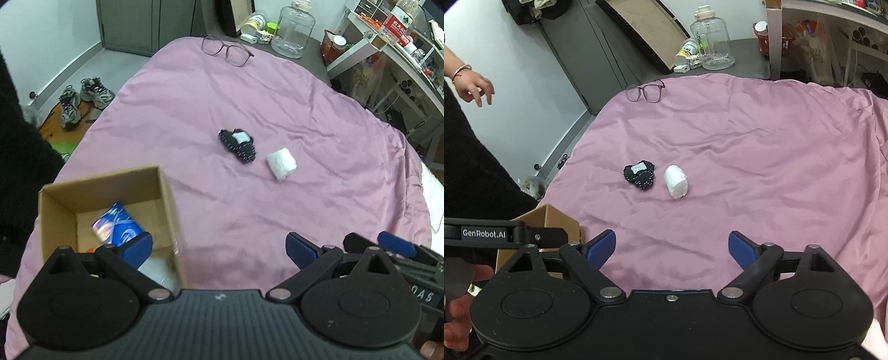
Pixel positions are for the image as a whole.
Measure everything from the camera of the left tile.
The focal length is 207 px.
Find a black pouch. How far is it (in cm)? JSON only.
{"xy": [237, 145], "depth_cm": 32.8}
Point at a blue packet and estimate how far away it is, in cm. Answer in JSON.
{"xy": [118, 226], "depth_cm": 23.6}
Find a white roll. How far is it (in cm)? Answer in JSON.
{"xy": [281, 163], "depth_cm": 31.9}
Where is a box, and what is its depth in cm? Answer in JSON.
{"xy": [166, 194], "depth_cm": 19.7}
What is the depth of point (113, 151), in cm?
30.4
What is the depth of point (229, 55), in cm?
44.3
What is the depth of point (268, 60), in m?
0.462
